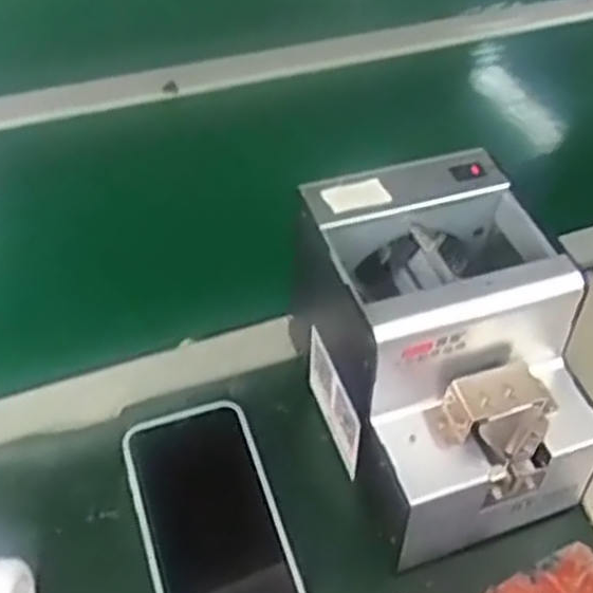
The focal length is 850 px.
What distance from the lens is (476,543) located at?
1.589 ft

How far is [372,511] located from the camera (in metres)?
0.492

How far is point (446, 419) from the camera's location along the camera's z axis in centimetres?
44.5

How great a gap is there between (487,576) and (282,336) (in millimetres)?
203

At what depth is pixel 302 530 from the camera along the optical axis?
488 mm

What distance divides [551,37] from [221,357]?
2.060 ft

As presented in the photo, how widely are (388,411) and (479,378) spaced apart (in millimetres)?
51

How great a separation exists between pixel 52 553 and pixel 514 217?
318 millimetres

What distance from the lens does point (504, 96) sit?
1.211 metres

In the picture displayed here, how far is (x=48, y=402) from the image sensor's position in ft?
1.806

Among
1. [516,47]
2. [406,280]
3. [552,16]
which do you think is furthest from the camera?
[516,47]

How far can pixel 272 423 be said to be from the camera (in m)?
0.542

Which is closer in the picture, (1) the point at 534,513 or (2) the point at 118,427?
(1) the point at 534,513

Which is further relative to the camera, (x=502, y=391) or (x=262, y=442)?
(x=262, y=442)

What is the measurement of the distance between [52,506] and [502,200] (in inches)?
12.25

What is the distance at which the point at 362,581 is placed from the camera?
1.553 ft

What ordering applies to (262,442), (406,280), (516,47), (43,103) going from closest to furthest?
(406,280)
(262,442)
(43,103)
(516,47)

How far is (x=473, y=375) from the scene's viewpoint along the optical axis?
1.443ft

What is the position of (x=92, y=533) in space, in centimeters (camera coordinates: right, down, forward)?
(-11.4, 13.3, 50.0)

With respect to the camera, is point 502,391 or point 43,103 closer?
point 502,391

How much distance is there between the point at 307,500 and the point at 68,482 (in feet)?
0.453

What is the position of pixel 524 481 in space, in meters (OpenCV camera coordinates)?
(0.121, 0.098, 0.446)

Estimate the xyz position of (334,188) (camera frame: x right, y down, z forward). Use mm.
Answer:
(21, -60, 472)
